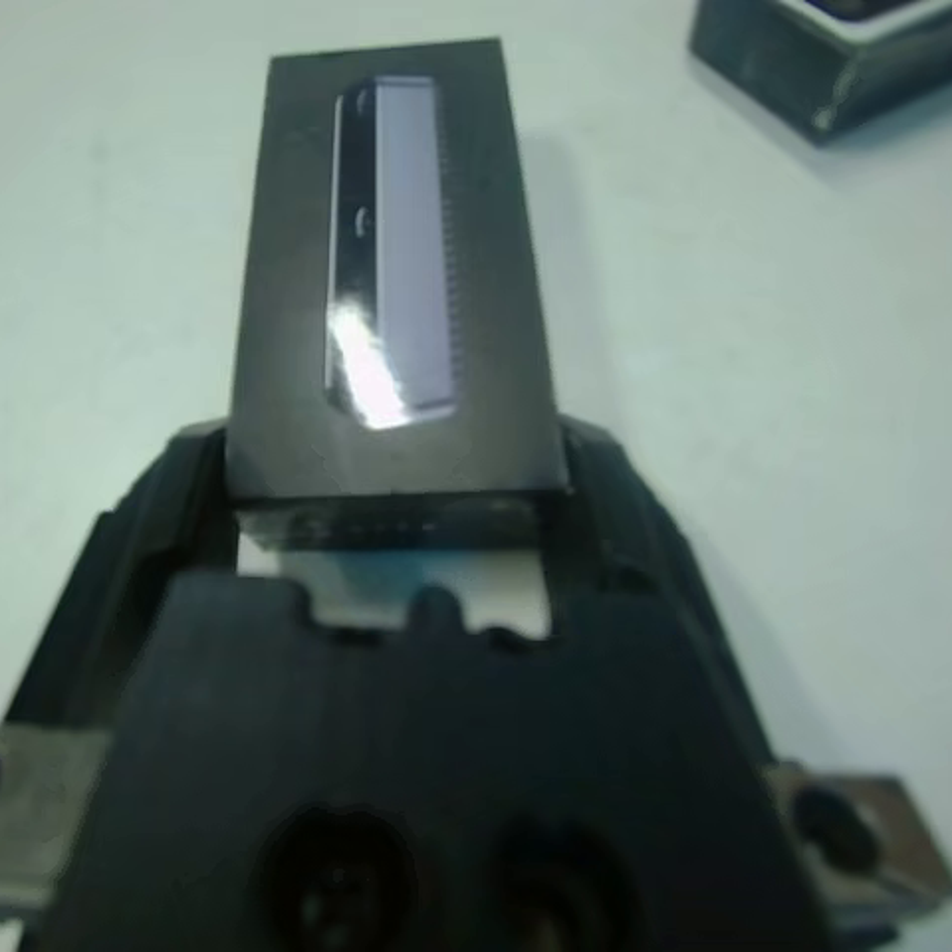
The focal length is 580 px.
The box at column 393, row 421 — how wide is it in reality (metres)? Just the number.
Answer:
0.055
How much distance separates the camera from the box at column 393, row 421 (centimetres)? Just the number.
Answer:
9.9
